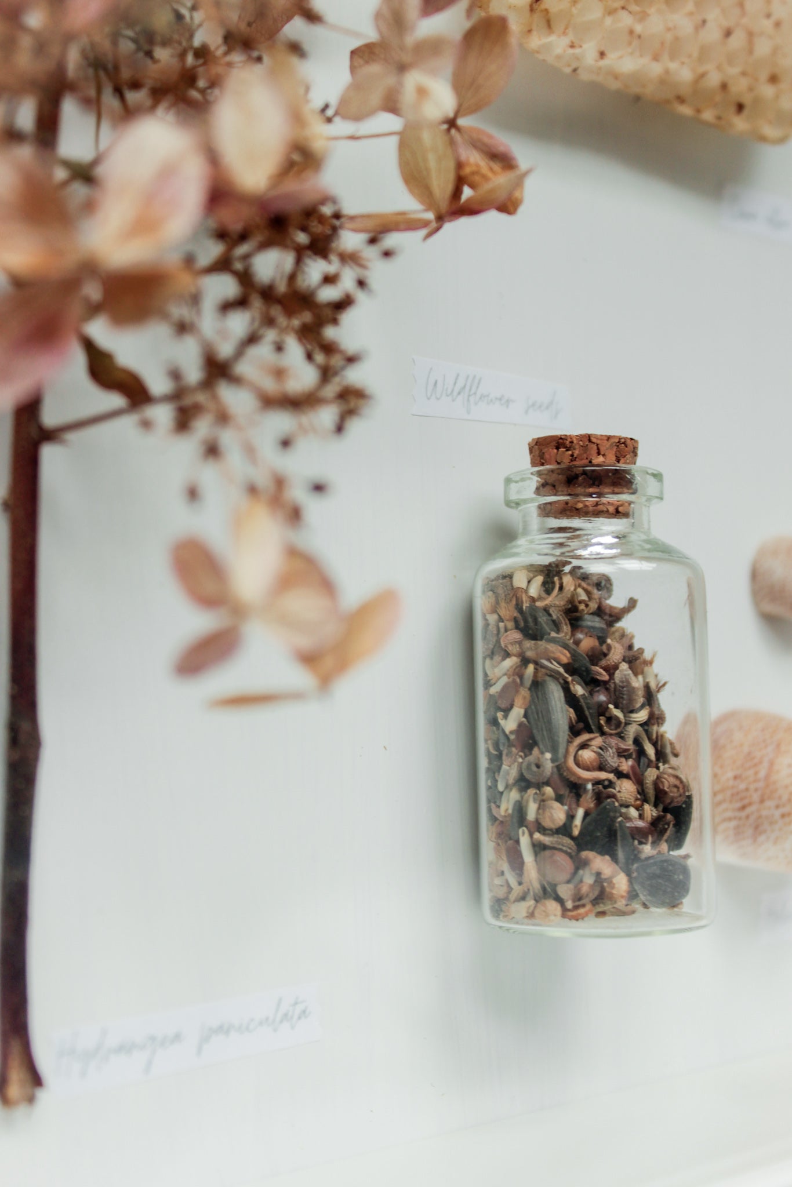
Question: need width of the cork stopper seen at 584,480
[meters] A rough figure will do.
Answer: Approx. 0.01 m

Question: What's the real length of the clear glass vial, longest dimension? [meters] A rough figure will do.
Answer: Approx. 0.05 m

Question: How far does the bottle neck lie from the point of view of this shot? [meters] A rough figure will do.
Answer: Approx. 0.15 m

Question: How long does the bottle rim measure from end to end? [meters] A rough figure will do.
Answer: Approx. 0.02 m

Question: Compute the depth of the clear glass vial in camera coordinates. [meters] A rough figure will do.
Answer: Approx. 0.14 m

